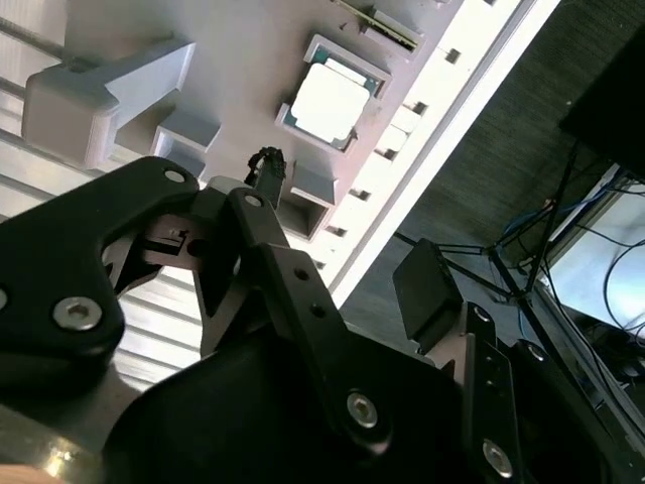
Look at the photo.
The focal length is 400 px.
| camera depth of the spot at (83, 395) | 62 mm. |
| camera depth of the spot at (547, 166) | 1203 mm. |
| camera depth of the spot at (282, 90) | 275 mm. |
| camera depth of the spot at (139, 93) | 201 mm. |
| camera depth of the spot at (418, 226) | 1323 mm. |
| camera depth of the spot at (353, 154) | 301 mm. |
